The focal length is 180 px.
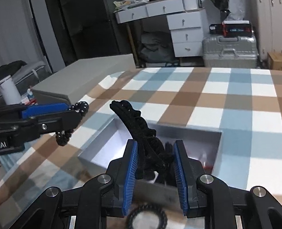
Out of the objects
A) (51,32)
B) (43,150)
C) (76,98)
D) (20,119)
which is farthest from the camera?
(51,32)

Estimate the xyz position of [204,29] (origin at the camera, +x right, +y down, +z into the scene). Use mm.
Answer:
(626, -842, 1508)

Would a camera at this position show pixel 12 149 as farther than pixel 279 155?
No

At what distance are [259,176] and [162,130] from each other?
159 mm

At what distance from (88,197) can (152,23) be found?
231.2 centimetres

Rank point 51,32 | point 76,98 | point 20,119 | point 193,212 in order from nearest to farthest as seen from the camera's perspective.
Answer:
point 193,212 → point 20,119 → point 76,98 → point 51,32

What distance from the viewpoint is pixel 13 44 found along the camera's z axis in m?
2.428

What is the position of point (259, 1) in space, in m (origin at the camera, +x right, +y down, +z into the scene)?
(0.964, -0.918, 0.966)

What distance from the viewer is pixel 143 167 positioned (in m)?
0.127

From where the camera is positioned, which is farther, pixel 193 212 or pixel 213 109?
pixel 213 109

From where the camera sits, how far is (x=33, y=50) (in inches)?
108.71

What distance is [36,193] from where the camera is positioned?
10.52 inches

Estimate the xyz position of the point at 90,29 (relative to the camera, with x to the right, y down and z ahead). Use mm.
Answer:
(-671, -1078, 2028)

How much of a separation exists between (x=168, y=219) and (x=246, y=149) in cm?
16.0

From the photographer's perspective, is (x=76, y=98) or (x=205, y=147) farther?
(x=76, y=98)

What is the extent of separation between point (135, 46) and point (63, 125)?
210.0 cm

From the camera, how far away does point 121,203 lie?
0.069m

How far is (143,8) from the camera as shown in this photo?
61.38 inches

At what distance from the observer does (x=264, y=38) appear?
44.76 inches

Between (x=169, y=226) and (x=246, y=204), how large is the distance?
155mm

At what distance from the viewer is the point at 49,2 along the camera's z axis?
211.9 cm

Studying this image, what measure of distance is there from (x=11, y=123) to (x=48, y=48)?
3.286m

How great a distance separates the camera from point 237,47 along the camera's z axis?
1.161 m
